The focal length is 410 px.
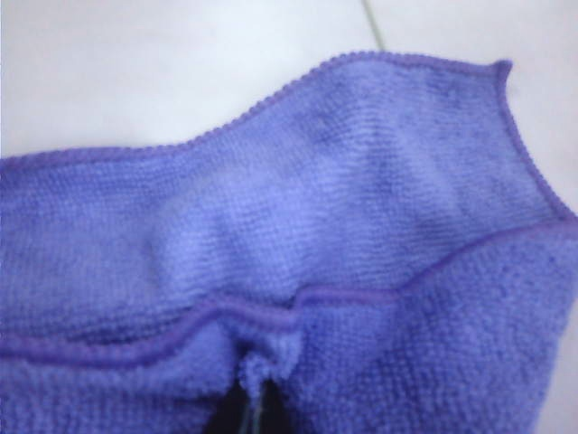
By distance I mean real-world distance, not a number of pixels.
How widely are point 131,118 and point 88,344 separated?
7.2 cm

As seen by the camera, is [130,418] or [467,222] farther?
[467,222]

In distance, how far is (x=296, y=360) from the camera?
0.311 feet

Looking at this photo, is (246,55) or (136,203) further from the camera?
(246,55)

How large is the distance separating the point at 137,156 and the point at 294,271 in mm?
55

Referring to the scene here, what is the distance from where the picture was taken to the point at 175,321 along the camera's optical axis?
0.316 ft

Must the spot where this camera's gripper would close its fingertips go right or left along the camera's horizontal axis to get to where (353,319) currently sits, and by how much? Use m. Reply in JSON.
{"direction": "right", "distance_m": 0.024}

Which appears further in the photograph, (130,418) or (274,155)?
(274,155)

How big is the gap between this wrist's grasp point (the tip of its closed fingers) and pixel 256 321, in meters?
0.014

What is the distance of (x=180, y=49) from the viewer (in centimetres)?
14.3

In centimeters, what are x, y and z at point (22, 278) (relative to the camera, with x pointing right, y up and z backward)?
(-6.4, -1.4, -9.7)

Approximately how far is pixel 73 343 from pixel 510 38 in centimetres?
18.1

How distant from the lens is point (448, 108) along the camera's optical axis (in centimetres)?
14.0

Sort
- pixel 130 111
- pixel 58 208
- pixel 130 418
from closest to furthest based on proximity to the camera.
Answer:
pixel 130 418
pixel 58 208
pixel 130 111

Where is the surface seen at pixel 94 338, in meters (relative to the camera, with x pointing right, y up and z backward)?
(-0.045, -0.027, -0.091)

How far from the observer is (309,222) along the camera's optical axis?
0.366ft

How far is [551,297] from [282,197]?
0.248ft

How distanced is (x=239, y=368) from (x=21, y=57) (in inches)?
4.89

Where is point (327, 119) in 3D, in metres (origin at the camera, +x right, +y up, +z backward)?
(0.009, 0.030, -0.124)

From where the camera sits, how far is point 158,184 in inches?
4.54

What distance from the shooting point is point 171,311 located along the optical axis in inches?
3.79

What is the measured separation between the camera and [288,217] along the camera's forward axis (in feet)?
0.362

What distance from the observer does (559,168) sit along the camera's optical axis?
0.142m

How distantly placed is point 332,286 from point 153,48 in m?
0.102

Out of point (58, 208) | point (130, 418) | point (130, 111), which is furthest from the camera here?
point (130, 111)

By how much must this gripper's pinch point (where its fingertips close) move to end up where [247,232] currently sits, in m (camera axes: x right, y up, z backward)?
(-0.003, 0.034, -0.012)
